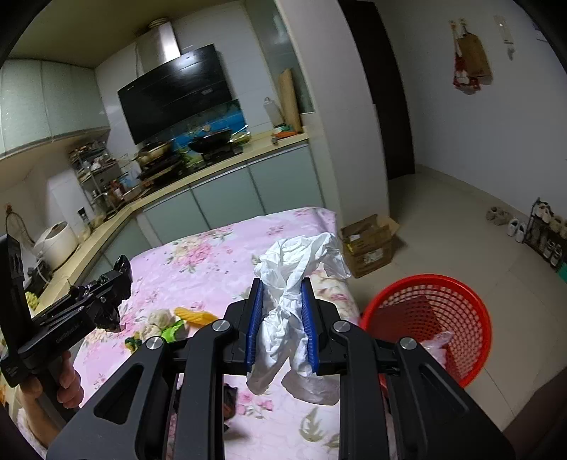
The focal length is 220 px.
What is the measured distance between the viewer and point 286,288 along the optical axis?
0.109 meters

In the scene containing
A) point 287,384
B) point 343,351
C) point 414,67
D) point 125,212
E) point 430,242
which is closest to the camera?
point 343,351

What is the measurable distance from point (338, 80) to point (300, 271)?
104.5 centimetres

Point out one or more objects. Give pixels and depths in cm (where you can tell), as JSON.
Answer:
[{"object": "yellow scrap", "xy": [195, 314], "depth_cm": 31.0}, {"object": "red basket", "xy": [425, 318], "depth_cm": 32.6}, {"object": "clear plastic wrapper", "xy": [437, 341]}]

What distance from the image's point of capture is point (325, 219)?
0.570 meters

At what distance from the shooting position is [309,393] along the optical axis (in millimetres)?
85

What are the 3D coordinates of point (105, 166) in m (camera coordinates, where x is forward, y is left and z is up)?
(1.192, 1.337, 0.497)

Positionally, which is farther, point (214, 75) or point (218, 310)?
point (214, 75)

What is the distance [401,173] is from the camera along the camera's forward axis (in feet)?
6.858

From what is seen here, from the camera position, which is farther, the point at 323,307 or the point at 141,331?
the point at 141,331

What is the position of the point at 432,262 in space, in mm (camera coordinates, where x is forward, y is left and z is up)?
(1062, -894, -178)

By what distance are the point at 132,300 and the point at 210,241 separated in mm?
274

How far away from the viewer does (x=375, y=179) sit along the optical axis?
1.092 meters

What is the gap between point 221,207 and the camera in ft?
4.198

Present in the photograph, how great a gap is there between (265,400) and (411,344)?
0.224 metres

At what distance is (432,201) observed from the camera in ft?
5.048

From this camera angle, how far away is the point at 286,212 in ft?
1.955

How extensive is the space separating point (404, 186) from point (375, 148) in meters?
1.139
